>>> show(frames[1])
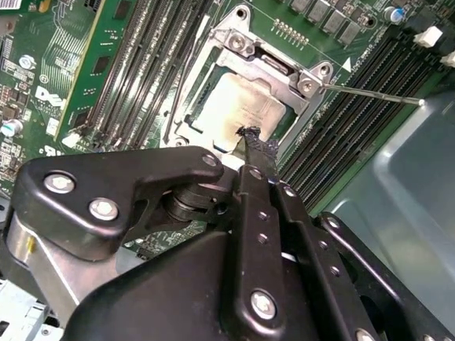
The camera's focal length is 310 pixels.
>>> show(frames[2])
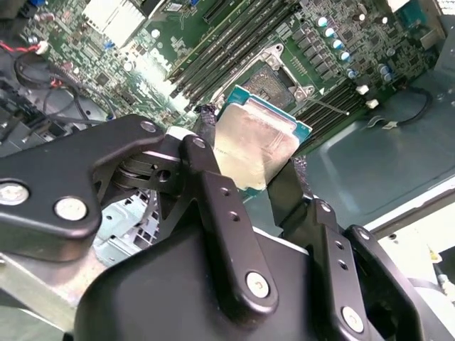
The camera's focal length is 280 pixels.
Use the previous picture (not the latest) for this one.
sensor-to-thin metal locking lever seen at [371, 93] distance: 18.3 cm
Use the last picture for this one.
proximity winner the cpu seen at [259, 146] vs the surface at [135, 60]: The cpu seen at [259, 146]
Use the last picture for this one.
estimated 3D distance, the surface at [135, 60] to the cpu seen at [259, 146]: 21.5 cm
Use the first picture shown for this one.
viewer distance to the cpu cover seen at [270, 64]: 17.2 cm
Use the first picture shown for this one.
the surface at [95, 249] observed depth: 6.7 cm
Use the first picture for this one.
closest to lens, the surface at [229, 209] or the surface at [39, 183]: The surface at [39, 183]
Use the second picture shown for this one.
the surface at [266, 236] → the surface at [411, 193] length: 16.9 cm
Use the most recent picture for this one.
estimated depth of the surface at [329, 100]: 30.5 cm
